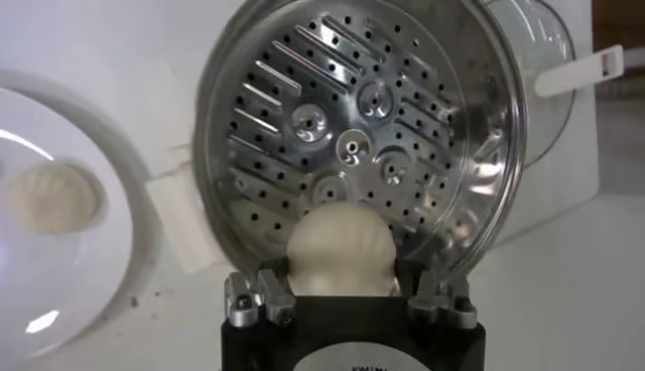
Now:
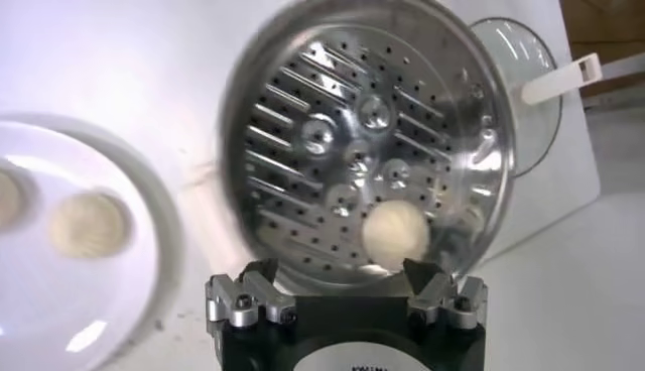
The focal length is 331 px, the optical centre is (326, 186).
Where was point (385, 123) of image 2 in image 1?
[385, 112]
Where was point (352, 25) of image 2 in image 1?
out of view
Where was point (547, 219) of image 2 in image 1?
[541, 215]
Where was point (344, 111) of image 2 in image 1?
[341, 96]
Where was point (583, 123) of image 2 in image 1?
[593, 118]
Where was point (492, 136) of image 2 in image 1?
[500, 135]
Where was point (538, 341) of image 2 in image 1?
[519, 346]
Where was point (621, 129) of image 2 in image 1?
[627, 123]
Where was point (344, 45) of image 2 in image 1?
[347, 19]
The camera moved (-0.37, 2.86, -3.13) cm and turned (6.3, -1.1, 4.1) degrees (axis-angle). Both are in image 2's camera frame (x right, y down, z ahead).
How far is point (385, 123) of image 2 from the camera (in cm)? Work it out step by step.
Match in image 1: (385, 112)
Lens distortion: small
Corrected for the turn = (385, 112) rotated by (-6.3, 1.1, -4.1) degrees = (386, 145)
Shift in y = 145 - 123 = 22 px
Pixels from centre = 145 - 186 = -41 px
Depth = (focal length * move down - pixels from centre * move ahead) / shift = (331 * 2.86 - (-41) * (-3.13)) / 22 = (946.66 - 128.33) / 22 = 818.33 / 22 = 37.2 cm
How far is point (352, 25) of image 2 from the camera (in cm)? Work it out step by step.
Match in image 1: out of view, so can't triangulate
Depth: about 35.4 cm
